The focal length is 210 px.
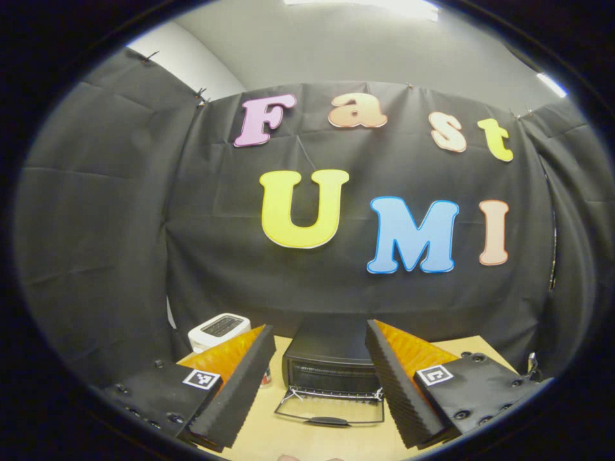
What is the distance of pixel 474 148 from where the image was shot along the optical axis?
0.624m

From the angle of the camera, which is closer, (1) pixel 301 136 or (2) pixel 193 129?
(1) pixel 301 136

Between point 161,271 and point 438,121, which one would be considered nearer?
point 438,121

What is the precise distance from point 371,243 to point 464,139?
71.1cm

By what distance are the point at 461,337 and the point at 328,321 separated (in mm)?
684

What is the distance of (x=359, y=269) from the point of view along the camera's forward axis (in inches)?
28.83

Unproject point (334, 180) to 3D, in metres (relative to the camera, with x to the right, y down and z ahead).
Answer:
(0.102, -0.215, 0.754)

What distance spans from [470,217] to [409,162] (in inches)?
14.45

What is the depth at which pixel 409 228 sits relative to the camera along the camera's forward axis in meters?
0.702

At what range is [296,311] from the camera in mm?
775

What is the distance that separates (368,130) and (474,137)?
0.534 m

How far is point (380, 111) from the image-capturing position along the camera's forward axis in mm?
716

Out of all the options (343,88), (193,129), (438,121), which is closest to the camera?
(438,121)

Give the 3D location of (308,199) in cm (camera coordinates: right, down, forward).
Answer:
(0.3, -13.7, 78.6)

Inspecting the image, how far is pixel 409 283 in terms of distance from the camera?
691 millimetres

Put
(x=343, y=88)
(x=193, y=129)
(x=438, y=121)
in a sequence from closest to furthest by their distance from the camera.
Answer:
(x=438, y=121)
(x=343, y=88)
(x=193, y=129)

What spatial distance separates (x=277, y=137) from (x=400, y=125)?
1.788ft

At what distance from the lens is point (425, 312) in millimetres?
666

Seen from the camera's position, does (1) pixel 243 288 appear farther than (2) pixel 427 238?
Yes

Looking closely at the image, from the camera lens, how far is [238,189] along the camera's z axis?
2.773 ft

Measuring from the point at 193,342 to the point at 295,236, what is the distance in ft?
1.830

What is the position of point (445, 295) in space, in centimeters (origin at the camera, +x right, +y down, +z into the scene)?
(55.7, 29.6, 65.3)

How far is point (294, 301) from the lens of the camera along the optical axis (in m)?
0.776
